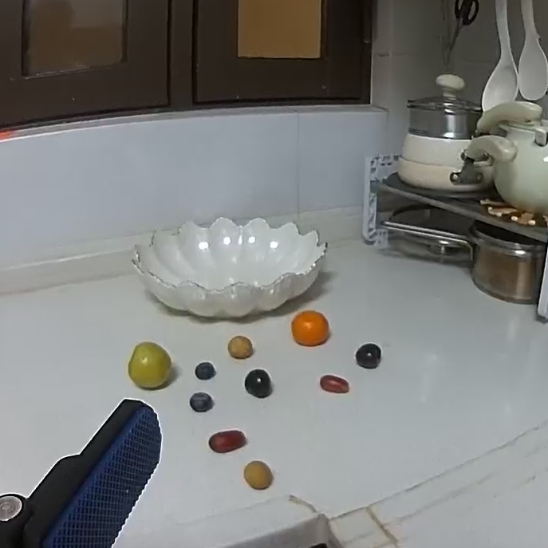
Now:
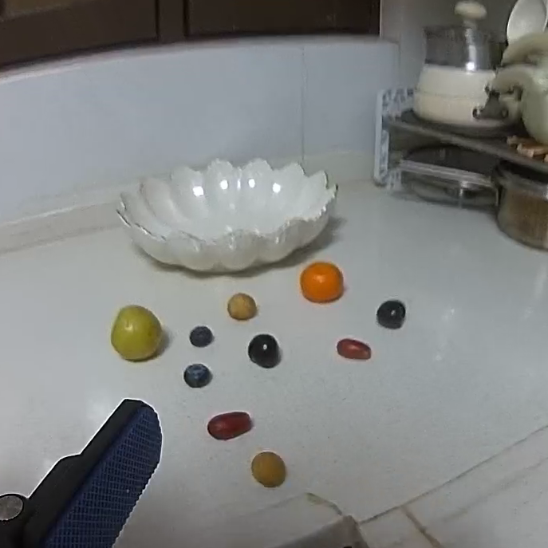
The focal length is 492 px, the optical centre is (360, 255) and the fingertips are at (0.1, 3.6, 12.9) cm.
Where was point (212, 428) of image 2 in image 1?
[212, 443]
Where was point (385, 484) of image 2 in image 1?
[354, 489]
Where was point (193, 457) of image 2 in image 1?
[194, 465]
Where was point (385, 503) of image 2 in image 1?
[353, 505]
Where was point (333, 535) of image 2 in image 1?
[309, 531]
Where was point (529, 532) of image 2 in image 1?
[473, 531]
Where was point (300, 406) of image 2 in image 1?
[287, 428]
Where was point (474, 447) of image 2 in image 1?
[433, 463]
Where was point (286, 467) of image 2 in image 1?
[272, 474]
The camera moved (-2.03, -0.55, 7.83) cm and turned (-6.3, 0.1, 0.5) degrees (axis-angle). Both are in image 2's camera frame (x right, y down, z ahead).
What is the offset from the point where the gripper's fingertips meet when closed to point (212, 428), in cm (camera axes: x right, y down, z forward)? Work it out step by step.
In image 1: (212, 443)
Lens distortion: too large to triangulate
Depth ≈ 33.0 cm
Right of the camera ≈ -10.8 cm
Down from the camera ≈ 12.6 cm
Offset = (right, down, depth) - fingertips = (-10.8, 12.6, 33.0) - (0.1, 3.6, 12.9) = (-10.9, 9.0, 20.1) cm
Between the fingers? no
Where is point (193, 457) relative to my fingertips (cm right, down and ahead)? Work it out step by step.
In image 1: (194, 465)
Lens distortion: too large to triangulate
Depth ≈ 31.4 cm
Right of the camera ≈ -11.9 cm
Down from the camera ≈ 14.3 cm
Offset = (right, down, depth) - fingertips = (-11.9, 14.3, 31.4) - (0.1, 3.6, 12.9) = (-12.0, 10.7, 18.5) cm
Between the fingers? no
